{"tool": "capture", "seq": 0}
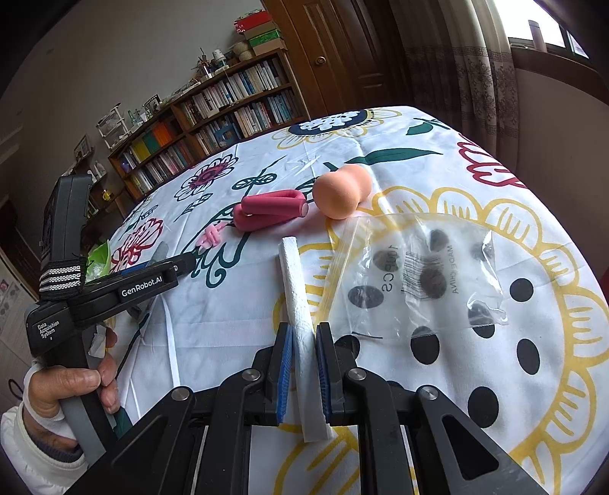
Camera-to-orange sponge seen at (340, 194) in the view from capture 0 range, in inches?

6.5

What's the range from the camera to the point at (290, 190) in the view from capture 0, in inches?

8.4

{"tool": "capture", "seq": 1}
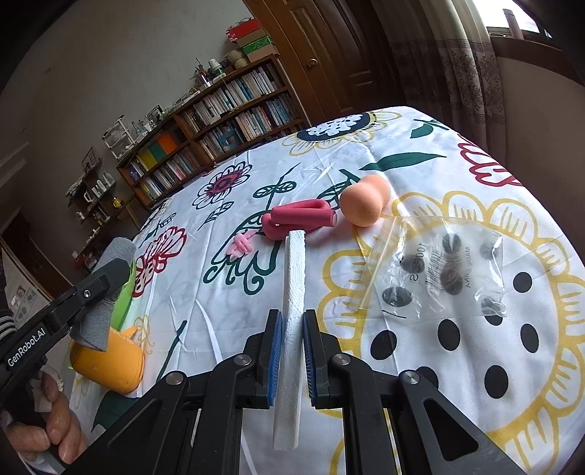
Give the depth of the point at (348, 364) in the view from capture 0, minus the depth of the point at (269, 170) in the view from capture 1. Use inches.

-11.1

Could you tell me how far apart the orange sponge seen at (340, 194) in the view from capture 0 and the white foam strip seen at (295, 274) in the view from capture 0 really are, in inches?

2.7

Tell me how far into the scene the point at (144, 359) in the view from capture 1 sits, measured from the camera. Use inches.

7.9

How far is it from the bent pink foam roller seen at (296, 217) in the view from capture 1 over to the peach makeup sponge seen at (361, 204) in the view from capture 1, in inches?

2.5

